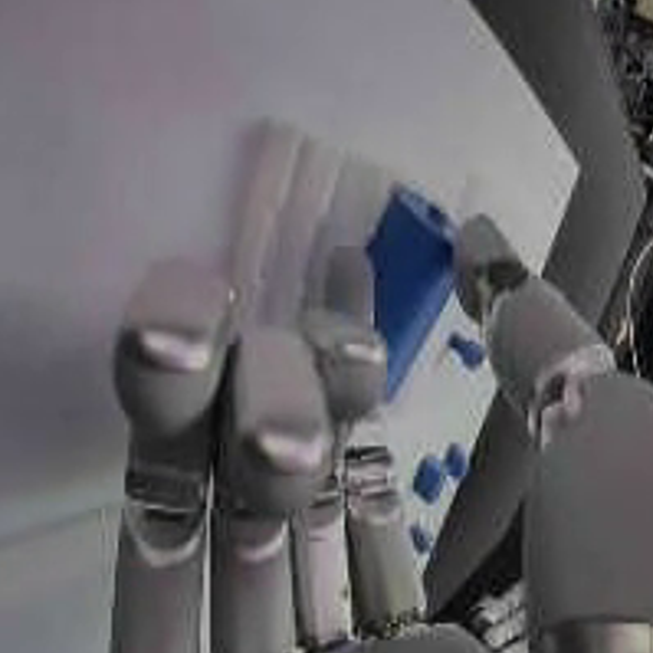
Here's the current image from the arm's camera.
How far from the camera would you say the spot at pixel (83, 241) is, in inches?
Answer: 4.1 in
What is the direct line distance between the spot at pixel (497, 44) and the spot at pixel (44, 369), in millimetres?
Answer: 203 mm
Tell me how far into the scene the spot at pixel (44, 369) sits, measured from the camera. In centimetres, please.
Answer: 10.6 cm
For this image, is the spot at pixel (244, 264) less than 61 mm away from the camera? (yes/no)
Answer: no
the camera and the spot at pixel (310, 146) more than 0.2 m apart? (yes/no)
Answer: no
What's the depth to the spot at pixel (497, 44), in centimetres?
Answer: 18.1 cm
